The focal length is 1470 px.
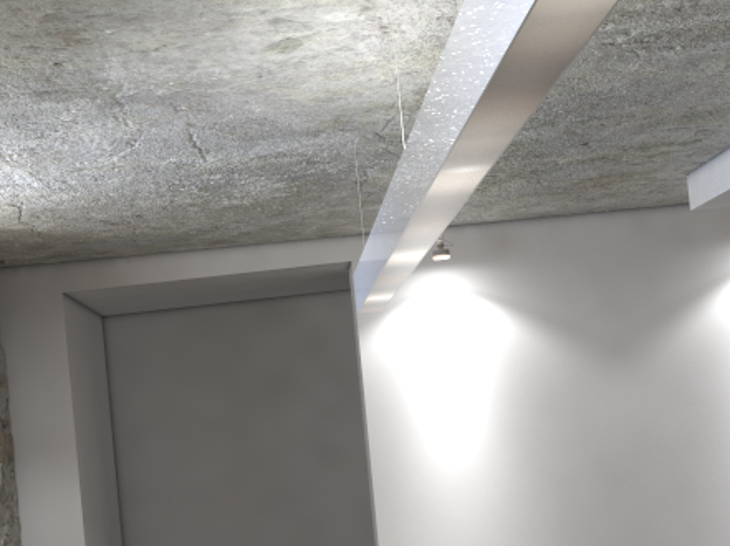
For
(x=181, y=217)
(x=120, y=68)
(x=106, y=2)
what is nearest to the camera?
(x=106, y=2)

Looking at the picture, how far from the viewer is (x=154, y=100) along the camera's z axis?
363cm

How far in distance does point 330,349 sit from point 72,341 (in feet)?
5.58

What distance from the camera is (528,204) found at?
6.16 meters

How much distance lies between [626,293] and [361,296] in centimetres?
293

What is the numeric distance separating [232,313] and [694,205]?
116 inches

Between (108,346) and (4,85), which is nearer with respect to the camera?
(4,85)

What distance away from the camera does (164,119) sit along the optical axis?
386 cm

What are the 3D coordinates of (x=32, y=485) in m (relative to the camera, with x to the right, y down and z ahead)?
(-1.47, 0.94, 6.37)

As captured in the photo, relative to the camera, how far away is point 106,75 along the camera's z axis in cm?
334

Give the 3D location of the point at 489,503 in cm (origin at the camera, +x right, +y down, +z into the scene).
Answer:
(55, 102, 647)

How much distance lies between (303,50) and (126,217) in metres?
2.25

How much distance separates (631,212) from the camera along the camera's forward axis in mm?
6640

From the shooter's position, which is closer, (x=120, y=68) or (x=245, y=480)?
(x=120, y=68)

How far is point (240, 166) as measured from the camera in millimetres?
4636

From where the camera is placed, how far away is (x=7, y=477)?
6.17 metres

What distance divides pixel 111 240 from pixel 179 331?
6.29 ft

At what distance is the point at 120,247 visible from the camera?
20.3 feet

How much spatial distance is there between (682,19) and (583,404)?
132 inches

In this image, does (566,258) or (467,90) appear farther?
(566,258)

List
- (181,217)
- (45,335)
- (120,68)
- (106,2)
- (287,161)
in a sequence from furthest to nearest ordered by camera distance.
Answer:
(45,335) > (181,217) > (287,161) > (120,68) > (106,2)

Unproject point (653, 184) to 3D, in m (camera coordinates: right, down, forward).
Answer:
(1.14, -0.35, 5.94)

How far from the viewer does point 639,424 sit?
6.54 meters
